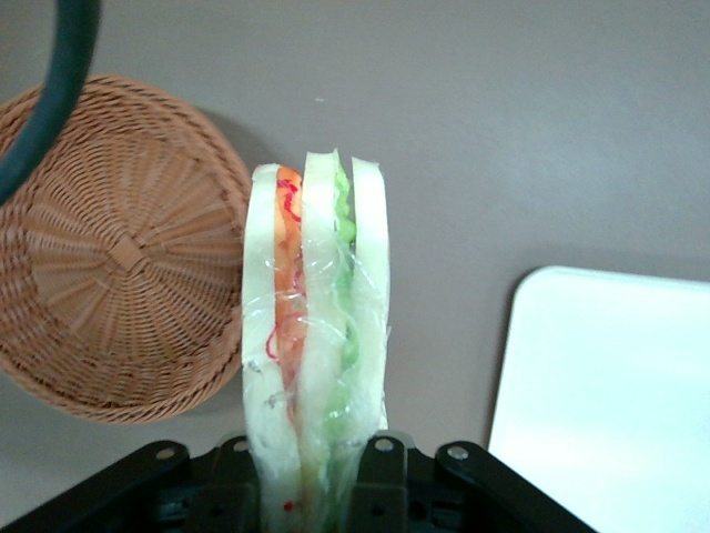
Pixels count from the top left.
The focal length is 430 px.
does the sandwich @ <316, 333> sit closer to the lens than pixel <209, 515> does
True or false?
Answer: False.
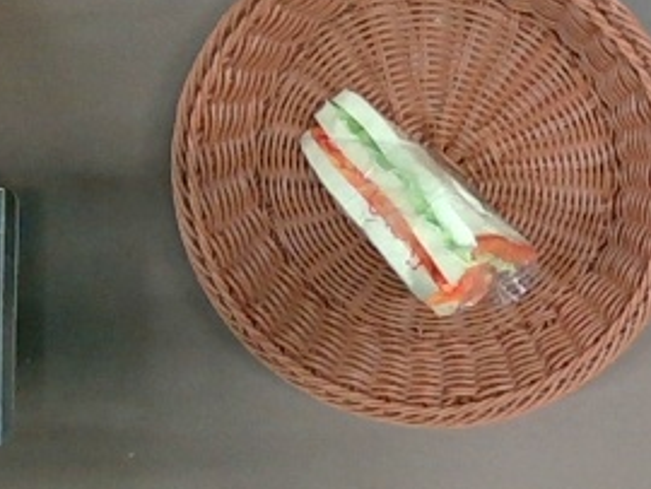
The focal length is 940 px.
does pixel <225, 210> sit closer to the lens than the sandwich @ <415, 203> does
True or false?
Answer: False.
